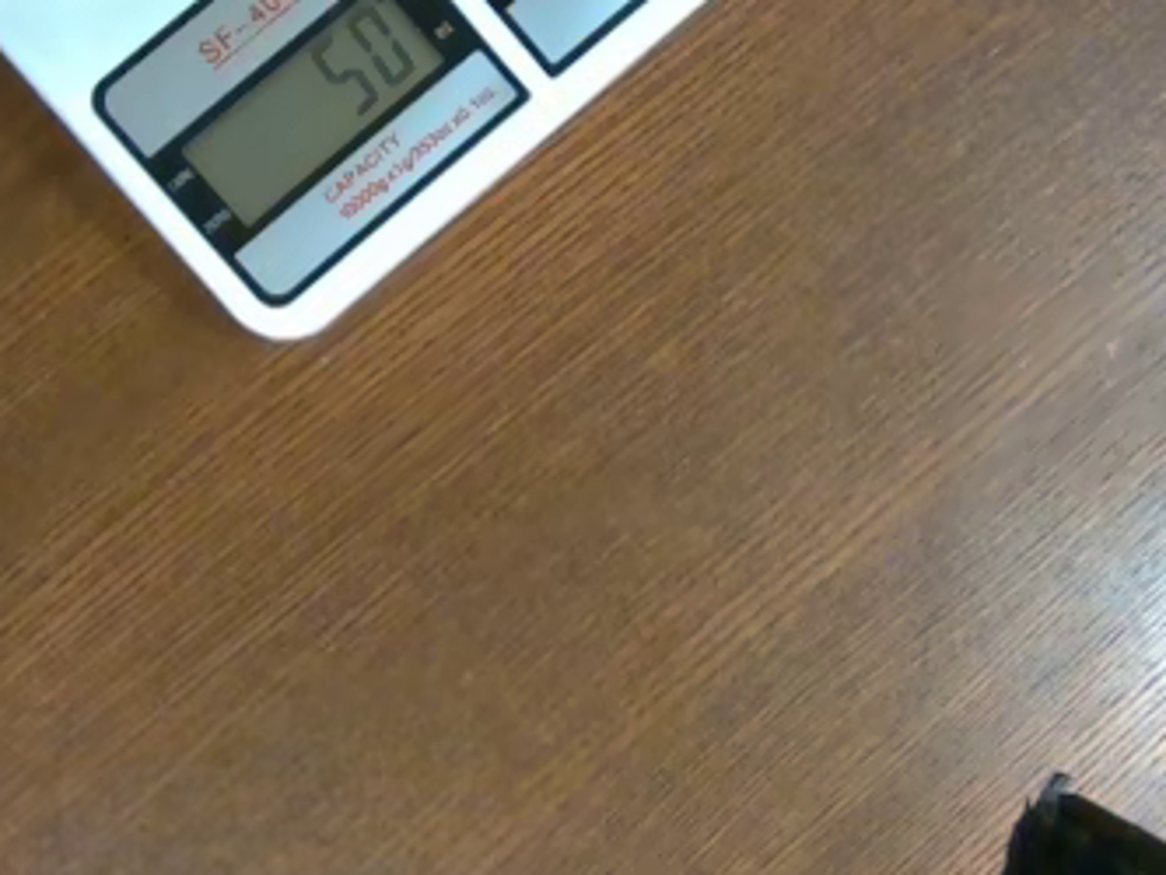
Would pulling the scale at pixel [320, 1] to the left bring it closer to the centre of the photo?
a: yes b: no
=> b
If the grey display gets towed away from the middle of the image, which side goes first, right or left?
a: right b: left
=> b
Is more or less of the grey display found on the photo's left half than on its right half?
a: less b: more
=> b
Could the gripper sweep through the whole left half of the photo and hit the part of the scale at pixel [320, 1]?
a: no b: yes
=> b
